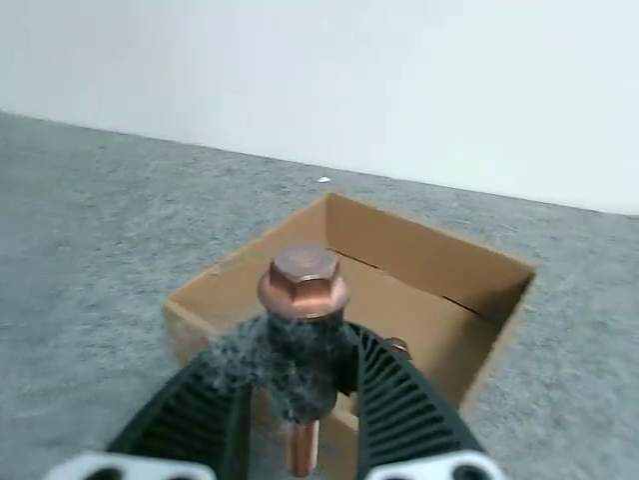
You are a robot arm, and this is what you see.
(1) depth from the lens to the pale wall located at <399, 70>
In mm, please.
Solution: 411 millimetres
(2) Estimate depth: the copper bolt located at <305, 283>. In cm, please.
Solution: 9.0 centimetres
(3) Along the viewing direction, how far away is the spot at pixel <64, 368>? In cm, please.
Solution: 26.4 centimetres
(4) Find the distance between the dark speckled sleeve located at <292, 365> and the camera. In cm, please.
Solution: 10.2 centimetres
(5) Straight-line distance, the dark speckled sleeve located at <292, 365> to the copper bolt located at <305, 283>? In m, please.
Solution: 0.024 metres
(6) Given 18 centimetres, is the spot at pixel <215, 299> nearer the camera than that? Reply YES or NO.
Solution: NO
